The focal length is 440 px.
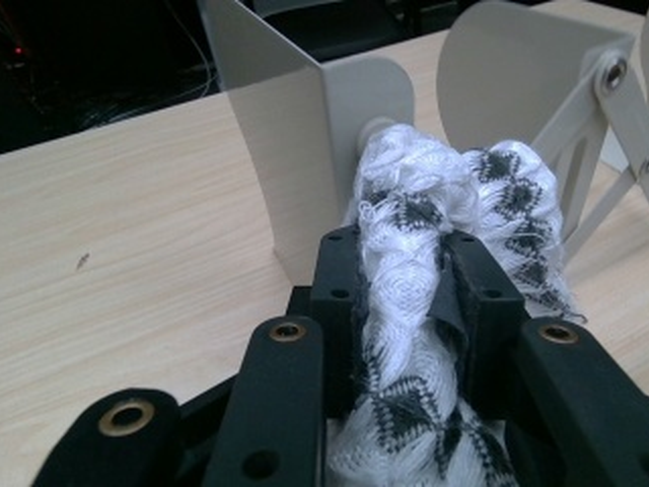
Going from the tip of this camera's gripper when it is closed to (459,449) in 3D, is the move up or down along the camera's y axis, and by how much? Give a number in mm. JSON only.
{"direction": "down", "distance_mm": 26}

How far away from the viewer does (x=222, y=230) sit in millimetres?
334

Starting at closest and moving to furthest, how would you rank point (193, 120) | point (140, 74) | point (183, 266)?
1. point (183, 266)
2. point (193, 120)
3. point (140, 74)

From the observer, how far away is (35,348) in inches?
10.94

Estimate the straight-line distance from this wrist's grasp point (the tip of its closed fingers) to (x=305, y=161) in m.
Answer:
0.06

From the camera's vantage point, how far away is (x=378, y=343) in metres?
0.08

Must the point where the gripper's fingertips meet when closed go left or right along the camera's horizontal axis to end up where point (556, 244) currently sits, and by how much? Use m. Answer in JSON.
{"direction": "right", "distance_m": 0.032}

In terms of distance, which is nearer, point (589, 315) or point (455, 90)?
point (455, 90)

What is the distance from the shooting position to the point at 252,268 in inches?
11.82

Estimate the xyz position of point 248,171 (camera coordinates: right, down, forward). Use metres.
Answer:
(-0.065, -0.062, 0.387)

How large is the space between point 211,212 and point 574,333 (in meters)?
0.31

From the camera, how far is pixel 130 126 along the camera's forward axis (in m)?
0.48

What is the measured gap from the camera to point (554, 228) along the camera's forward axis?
0.302 ft

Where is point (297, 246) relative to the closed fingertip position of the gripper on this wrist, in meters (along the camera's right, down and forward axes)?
(-0.033, -0.006, 0.115)

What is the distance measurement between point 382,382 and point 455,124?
0.582ft

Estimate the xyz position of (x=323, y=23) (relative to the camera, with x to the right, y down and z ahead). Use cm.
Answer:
(-0.2, -65.4, 130.7)

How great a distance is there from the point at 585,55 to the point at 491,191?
0.289ft

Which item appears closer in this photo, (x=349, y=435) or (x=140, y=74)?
(x=349, y=435)

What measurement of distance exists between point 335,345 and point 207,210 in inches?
11.67

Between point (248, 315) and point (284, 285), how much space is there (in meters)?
0.03

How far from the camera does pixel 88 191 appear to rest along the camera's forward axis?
397 millimetres

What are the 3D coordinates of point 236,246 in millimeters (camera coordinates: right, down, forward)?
(-62, 2, 319)

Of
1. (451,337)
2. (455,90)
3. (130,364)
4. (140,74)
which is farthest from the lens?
(140,74)

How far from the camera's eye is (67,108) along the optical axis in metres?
1.93

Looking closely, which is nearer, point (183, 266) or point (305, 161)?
point (305, 161)

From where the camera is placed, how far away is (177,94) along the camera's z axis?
199.7 cm
